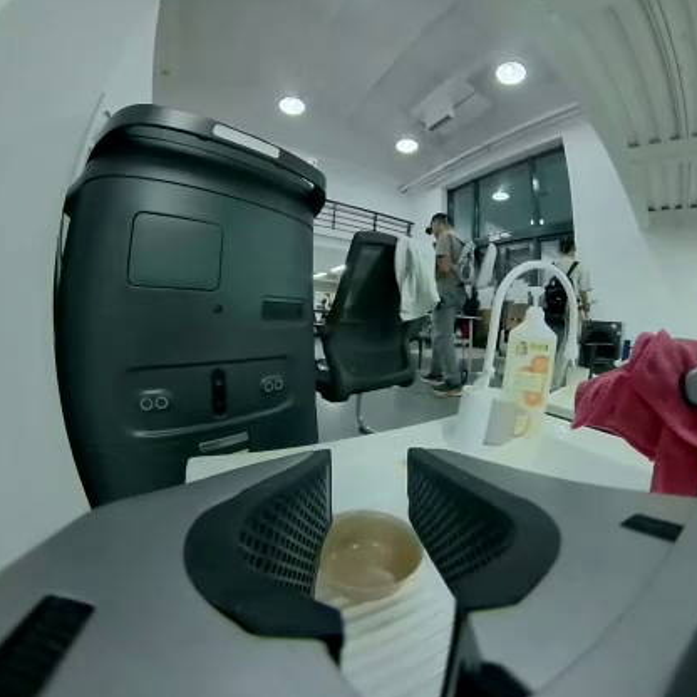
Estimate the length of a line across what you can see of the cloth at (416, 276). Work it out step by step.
Actual size ~ 26.8 cm
Opposite edges: (412, 240), (421, 315)
Size in the image = sqrt((421 - 412)**2 + (315 - 240)**2) = 76 px
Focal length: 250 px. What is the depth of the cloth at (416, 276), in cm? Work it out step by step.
Depth = focal length * actual size / size in the image = 250 * 26.8 / 76 = 88.2 cm
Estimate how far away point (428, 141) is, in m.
5.277
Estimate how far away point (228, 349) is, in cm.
44.0
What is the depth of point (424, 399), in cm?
223.0
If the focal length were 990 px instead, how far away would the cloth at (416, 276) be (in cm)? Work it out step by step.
Depth = focal length * actual size / size in the image = 990 * 26.8 / 76 = 349.1 cm
